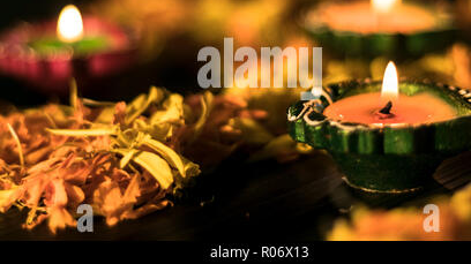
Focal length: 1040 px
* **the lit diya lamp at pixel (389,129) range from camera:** 34.2 centimetres
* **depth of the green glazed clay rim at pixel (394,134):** 34.2 centimetres
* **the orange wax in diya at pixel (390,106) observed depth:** 36.5 centimetres
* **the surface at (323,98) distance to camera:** 37.8 centimetres
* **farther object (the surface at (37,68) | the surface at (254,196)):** The surface at (37,68)
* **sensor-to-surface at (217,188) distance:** 38.4 centimetres
